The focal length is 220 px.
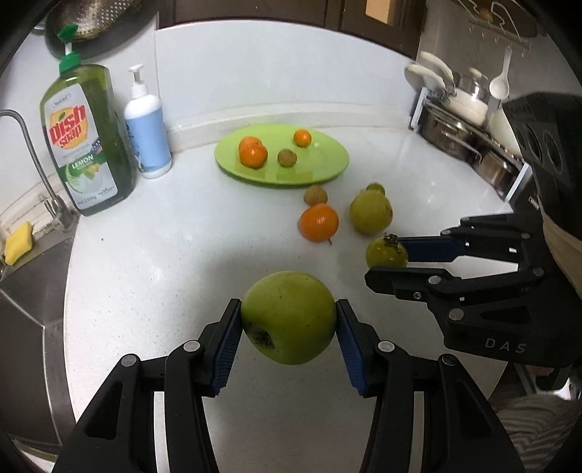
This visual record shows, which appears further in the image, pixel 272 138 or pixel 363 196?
pixel 272 138

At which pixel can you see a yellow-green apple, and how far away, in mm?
(370,212), 224 mm

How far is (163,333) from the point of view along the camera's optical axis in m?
0.160

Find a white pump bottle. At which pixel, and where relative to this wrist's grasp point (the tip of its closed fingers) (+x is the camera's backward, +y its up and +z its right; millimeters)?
(147, 124), offset (-102, 207, -196)

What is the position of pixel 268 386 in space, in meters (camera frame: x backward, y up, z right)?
(-0.144, -0.105, -0.015)

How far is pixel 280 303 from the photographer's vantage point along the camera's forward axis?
0.094 meters

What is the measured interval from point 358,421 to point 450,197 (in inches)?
16.23

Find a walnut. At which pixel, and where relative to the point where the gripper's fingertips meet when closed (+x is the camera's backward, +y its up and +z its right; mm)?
(315, 195), offset (-133, 97, 34)

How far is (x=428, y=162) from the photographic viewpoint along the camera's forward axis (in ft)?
1.426

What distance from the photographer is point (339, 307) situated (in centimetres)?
10.8

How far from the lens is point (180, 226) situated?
0.240m

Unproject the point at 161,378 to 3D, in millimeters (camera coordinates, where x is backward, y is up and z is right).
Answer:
(-60, -47, -45)

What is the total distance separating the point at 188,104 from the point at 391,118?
556mm

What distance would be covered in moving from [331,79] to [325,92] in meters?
0.038

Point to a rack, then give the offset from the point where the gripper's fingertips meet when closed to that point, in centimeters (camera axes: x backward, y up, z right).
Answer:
(417, 110), offset (-39.9, 47.3, 41.5)

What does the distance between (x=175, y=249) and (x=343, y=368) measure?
20.2cm

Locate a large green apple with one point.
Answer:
[289,317]

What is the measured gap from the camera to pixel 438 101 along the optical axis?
18.76 inches

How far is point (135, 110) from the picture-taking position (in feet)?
0.685

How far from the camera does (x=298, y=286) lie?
0.330 feet

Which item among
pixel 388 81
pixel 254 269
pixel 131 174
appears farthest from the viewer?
pixel 388 81

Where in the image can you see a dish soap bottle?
(87, 138)

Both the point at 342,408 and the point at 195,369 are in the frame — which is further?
the point at 342,408
